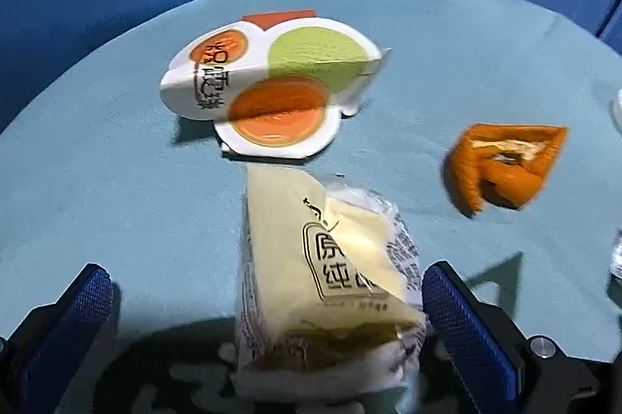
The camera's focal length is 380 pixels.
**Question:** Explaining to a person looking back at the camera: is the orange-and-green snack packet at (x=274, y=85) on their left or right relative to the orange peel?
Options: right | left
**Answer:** right

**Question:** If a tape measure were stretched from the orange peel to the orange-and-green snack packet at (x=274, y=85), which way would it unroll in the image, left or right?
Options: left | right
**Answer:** left

